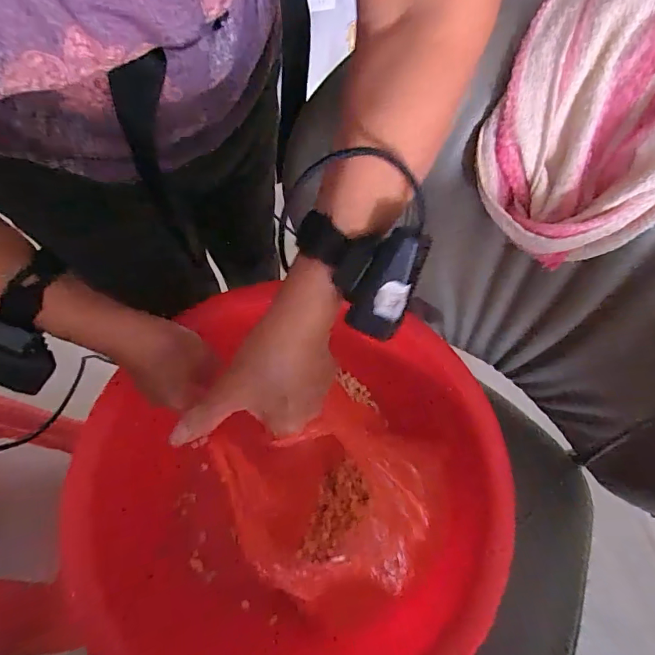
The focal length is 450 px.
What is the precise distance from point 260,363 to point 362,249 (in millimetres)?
102

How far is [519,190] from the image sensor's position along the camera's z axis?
36.1 centimetres

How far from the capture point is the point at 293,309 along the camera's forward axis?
0.966 ft

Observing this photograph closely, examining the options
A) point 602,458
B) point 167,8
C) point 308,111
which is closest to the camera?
point 167,8

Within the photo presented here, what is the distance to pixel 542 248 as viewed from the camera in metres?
0.362

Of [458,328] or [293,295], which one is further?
[458,328]

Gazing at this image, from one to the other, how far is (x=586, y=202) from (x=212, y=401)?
12.90 inches

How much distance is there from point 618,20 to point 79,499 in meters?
0.552

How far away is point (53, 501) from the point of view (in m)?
0.663

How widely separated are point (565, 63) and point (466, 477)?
365 mm

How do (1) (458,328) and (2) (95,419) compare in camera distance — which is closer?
(2) (95,419)

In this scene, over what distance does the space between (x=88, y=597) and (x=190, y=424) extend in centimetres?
16.9

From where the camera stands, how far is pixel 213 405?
1.068 ft

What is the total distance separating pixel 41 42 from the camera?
0.651ft

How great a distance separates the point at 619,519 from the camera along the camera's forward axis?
39.50 inches

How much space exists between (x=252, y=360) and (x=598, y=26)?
0.336 m

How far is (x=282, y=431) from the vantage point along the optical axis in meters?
0.318

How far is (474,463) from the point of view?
0.440 meters

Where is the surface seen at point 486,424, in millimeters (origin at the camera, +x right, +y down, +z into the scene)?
(160, 94, 444)

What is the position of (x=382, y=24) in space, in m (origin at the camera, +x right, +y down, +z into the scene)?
(0.031, -0.166, 0.235)

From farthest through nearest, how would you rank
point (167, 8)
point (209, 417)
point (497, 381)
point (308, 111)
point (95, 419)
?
point (497, 381)
point (95, 419)
point (308, 111)
point (209, 417)
point (167, 8)

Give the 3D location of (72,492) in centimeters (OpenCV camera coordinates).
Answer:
(-21.1, 13.6, 39.6)

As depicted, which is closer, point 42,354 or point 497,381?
point 42,354
